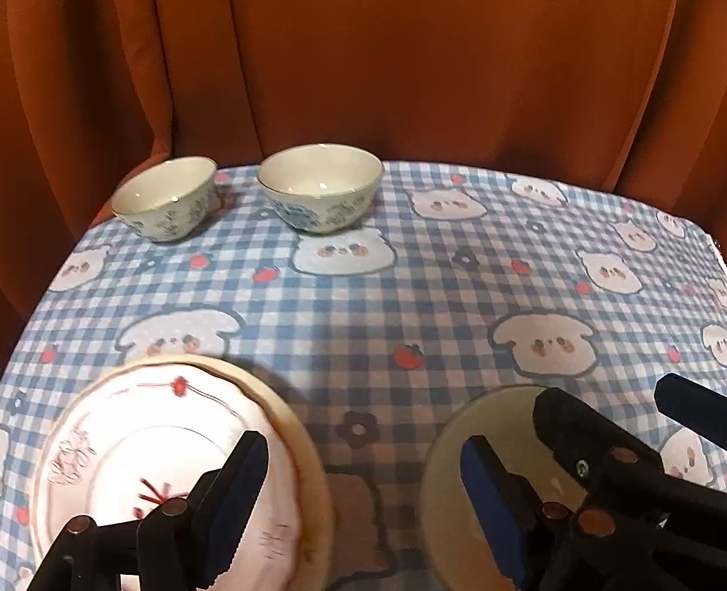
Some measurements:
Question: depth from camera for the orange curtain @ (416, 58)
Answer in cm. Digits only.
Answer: 38.5

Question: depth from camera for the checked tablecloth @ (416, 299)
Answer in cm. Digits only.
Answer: 31.4

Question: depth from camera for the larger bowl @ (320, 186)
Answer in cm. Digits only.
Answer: 38.3

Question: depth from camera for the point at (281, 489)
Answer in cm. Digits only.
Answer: 15.0

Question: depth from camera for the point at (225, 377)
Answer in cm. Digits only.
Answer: 19.0

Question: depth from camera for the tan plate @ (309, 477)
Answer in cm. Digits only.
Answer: 16.1

